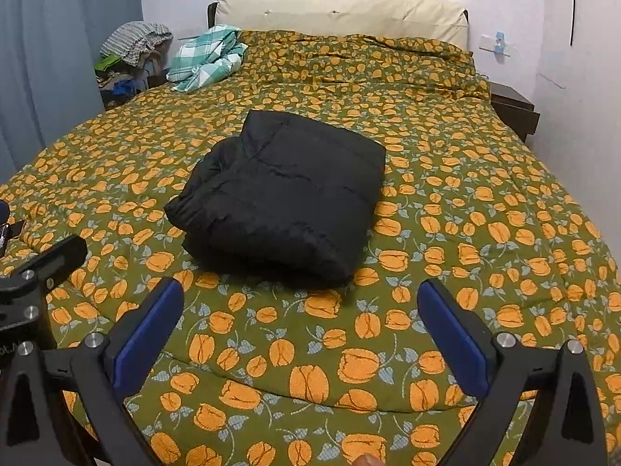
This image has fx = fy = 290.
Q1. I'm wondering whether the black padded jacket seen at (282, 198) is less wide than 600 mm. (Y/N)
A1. Y.

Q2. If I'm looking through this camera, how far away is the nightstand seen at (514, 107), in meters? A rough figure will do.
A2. 1.16 m.

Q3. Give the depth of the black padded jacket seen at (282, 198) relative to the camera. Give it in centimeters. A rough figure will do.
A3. 41 cm.

